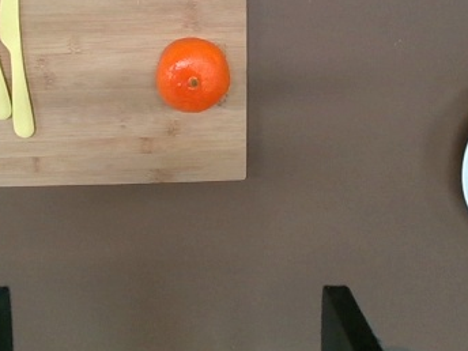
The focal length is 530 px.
> How far am I from the cutting board at (x=83, y=74), measured at the fingertips, in inches?
About 16.3in
> Project the fingertip-to-orange at (x=193, y=74) vector onto the approach axis: how long is it, in inches?
About 13.4in
> how far is the orange at (x=193, y=74) off the gripper centerline, left or right, in inches?
0.1in to the right
